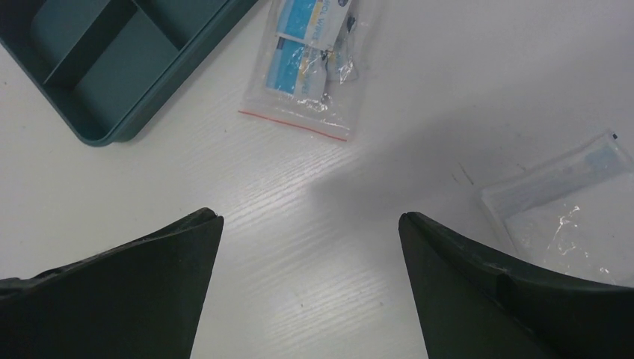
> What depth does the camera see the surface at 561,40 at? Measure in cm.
approx. 21.2 centimetres
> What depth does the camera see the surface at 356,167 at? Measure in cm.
approx. 24.1 centimetres
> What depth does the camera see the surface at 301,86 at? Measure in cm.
approx. 24.5 centimetres
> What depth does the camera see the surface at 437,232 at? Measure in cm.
approx. 11.1 centimetres
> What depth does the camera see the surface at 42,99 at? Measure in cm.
approx. 29.2 centimetres
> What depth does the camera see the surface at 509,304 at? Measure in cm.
approx. 6.8 centimetres
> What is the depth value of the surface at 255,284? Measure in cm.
approx. 26.1 centimetres
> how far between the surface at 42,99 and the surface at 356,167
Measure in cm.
approx. 29.2 centimetres
